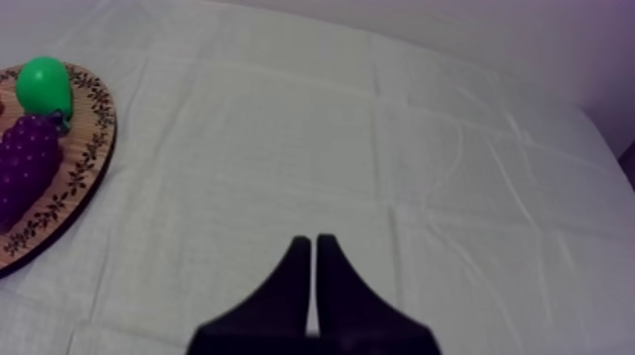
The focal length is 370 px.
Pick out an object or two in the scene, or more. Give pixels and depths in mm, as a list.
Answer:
- pear [44,83]: 291 mm

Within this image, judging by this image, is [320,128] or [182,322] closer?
[182,322]

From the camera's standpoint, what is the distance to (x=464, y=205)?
38.3 centimetres

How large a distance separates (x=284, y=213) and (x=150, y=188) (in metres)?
0.126

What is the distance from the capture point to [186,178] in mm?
323

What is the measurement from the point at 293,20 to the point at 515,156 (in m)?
0.410

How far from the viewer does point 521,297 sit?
1.028ft

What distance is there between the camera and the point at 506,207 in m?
0.397

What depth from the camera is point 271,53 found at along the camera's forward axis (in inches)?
19.41

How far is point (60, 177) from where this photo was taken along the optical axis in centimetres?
27.8

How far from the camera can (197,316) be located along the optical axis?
241 mm

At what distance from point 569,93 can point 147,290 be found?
2.693 feet

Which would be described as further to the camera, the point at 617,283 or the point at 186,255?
the point at 617,283

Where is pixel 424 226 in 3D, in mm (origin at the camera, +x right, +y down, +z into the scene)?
(94, 46, 350)

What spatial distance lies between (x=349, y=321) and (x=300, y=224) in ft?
0.839

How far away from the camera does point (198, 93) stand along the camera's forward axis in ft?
1.322

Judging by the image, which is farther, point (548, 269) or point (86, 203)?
point (548, 269)

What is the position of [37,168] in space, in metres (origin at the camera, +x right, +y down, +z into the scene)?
(-0.253, -0.009, 0.246)
